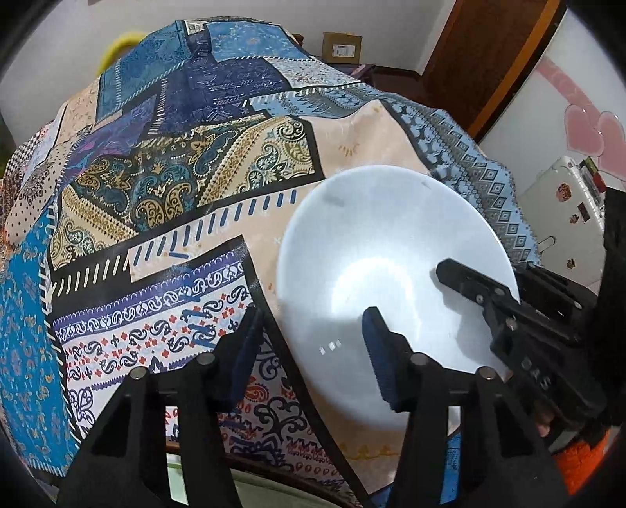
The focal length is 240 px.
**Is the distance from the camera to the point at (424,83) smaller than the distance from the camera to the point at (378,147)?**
no

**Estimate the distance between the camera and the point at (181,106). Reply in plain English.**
About 0.252 m from the camera.

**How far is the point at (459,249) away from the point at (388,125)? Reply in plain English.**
Somewhere around 0.129 m.

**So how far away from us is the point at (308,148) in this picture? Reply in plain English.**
About 0.174 m.

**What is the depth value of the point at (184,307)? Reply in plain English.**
Its depth is about 0.128 m.

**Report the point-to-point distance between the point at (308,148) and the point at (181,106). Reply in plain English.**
Estimated: 0.232 m.

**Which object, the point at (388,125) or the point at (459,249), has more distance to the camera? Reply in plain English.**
Probably the point at (388,125).

